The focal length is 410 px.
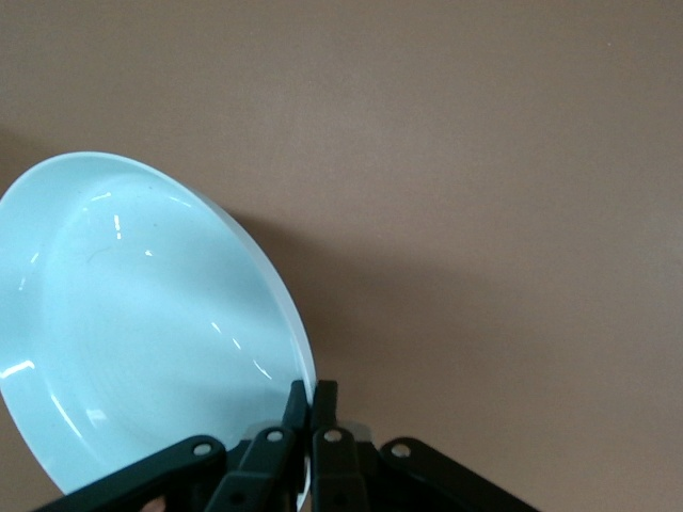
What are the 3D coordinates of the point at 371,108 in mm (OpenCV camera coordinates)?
(20, -110, 302)

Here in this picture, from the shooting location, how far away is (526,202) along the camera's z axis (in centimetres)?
31.4

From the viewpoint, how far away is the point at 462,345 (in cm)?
33.1

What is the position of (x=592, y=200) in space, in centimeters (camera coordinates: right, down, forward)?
(19.1, -4.4, 31.4)

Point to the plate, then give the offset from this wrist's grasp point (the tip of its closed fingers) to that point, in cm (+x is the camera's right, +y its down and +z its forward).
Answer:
(139,320), offset (-7.6, -3.3, 1.0)

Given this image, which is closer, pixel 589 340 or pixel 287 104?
pixel 287 104

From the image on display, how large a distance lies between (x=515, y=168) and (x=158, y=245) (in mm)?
258

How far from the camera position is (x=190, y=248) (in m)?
0.161

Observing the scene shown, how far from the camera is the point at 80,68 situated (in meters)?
0.295

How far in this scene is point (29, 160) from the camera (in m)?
0.305

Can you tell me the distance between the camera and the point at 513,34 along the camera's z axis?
0.295m

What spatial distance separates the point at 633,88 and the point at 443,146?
14.6cm

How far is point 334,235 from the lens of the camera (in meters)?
0.316

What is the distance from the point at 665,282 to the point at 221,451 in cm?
36.1

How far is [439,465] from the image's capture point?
0.103m

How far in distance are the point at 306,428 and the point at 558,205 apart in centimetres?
27.1

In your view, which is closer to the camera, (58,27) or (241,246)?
(241,246)

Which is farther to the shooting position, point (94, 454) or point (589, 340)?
point (589, 340)
